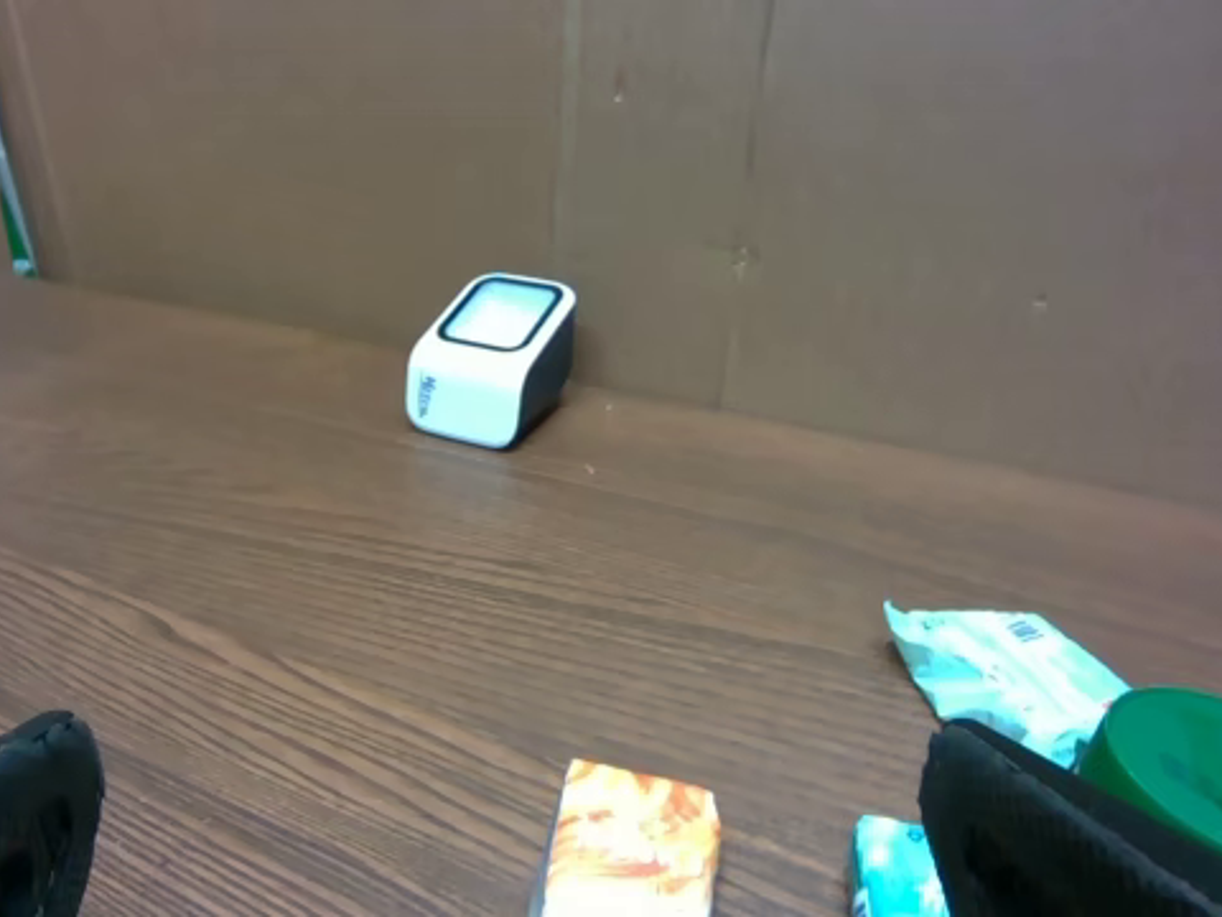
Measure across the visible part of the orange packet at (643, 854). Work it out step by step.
Real span ~ 5.2 cm
Opposite edges: (550, 836), (713, 869)
Apparent span = sqrt((713 - 550)**2 + (869 - 836)**2) = 166 px
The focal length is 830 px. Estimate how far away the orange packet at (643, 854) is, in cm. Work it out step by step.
Depth = focal length * real span / apparent span = 830 * 5.2 / 166 = 26.0 cm
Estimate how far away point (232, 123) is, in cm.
76.3
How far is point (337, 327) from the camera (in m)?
0.795
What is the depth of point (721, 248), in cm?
59.1
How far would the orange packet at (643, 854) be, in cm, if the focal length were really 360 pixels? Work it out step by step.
Depth = focal length * real span / apparent span = 360 * 5.2 / 166 = 11.3 cm
